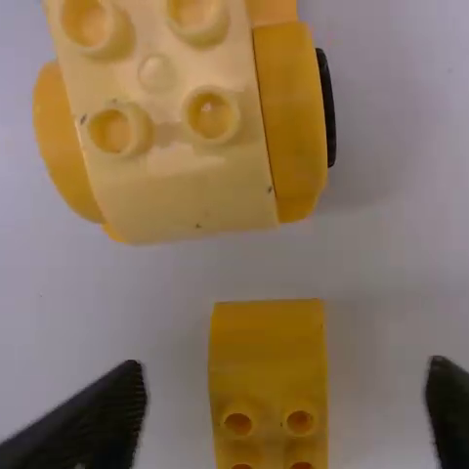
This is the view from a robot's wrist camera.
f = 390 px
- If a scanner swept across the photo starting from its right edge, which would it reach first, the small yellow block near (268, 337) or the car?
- The small yellow block.
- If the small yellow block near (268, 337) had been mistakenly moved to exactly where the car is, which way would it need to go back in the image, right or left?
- Right.
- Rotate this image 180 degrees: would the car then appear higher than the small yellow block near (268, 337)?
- No.
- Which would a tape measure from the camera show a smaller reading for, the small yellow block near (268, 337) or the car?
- The car.
